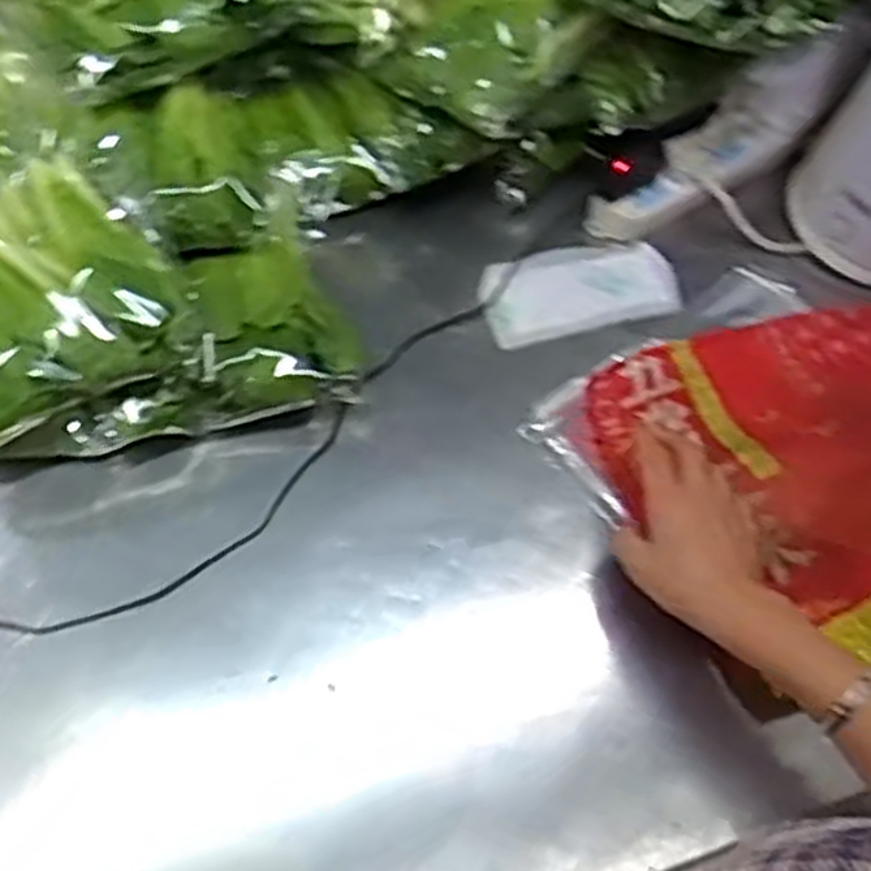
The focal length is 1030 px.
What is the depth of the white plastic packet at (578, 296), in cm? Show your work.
Edges: (484, 315), (674, 272)
Physical size ≈ 15.8 cm
Apparent size = √((674 - 484)² + (315 - 272)²) = 195 px
Distance = focal length · physical size / apparent size = 1030 · 15.8 / 195 = 83.5 cm
